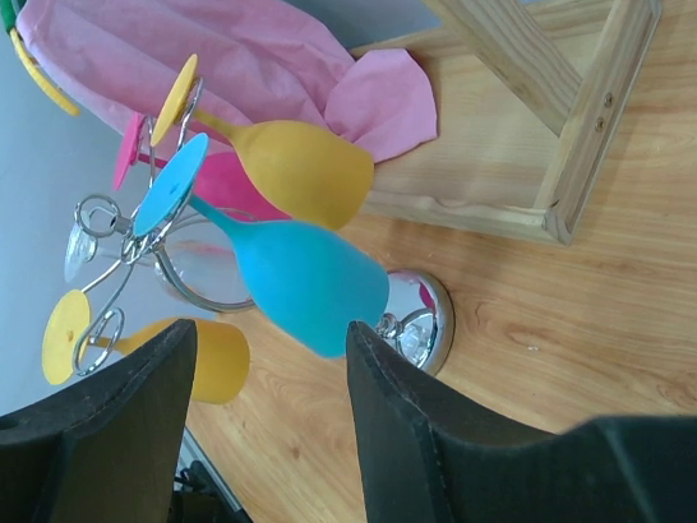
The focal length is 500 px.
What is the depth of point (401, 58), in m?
0.648
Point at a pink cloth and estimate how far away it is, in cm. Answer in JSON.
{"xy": [111, 32], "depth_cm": 56.8}
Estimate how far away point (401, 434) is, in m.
0.079
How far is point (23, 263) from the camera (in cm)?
79.8
